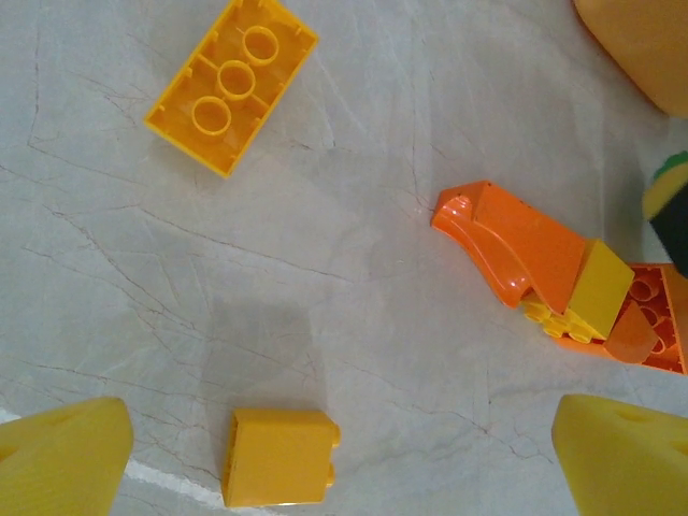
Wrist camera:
Give me the depth of the orange curved lego.
17.9 cm
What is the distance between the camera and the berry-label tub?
I can't answer that: there isn't a berry-label tub in the photo.
Can you see the larger yellow lego? True or false?
true
How far is point 225,173 from where the picture was taken?
14.2 cm
Find an orange-red lego and give the pixel.
650,323
Where in the image do you see a small yellow lego, and how far from the camera (in cm)?
280,457, 15.7 cm
